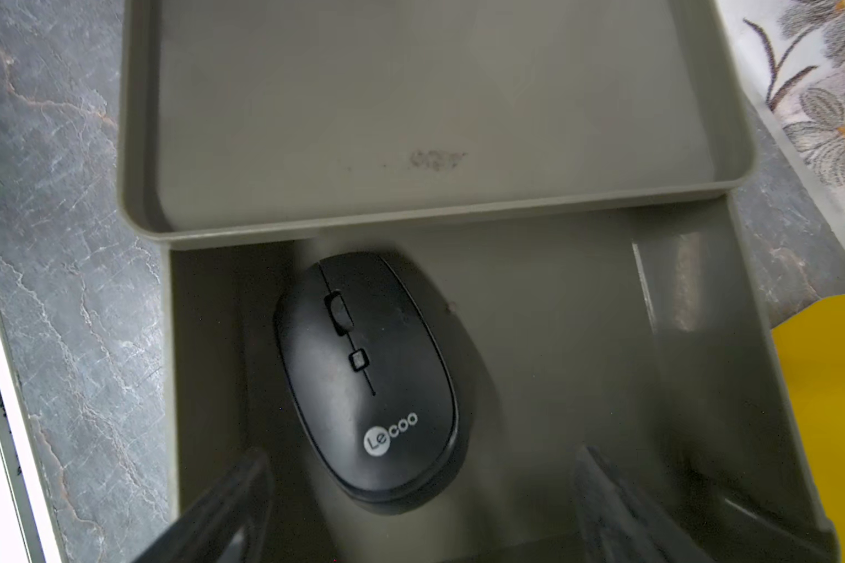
Input: Forward gap along the gripper's pointing direction between gripper tips and the pulled-out olive drawer seen at (564, 312)? Measure in centimeters.
Output: 8.3 cm
Input: teleop check: sideways distance from claw to the pulled-out olive drawer seen at (564, 312)? Measure in centimeters.
Output: Right by 6.8 cm
